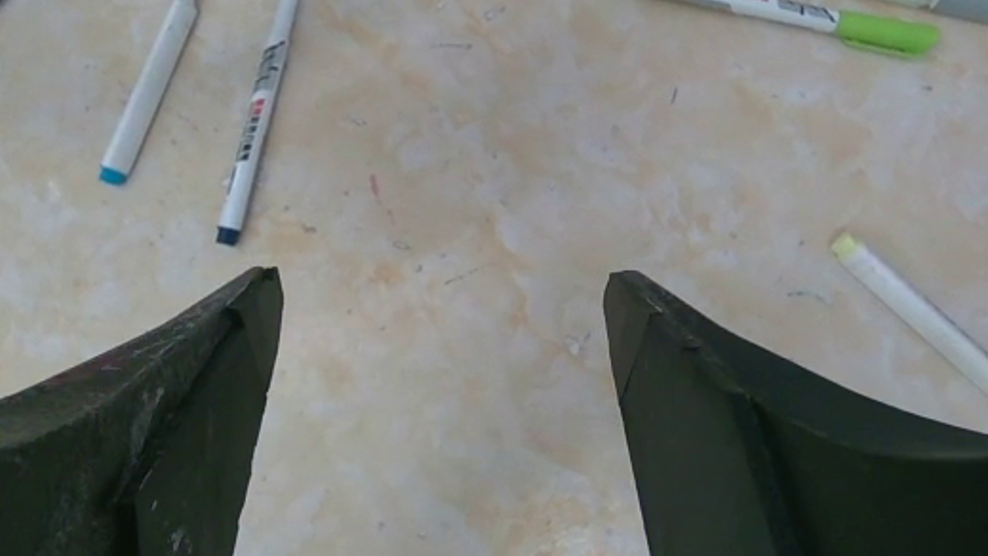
Is the pale yellow pen at pixel [941, 336] positioned to the left or right of the gripper in this frame?

right

What's the camera's distance to the pale yellow pen at pixel [941, 336]? Roughly is fine.

0.31 m

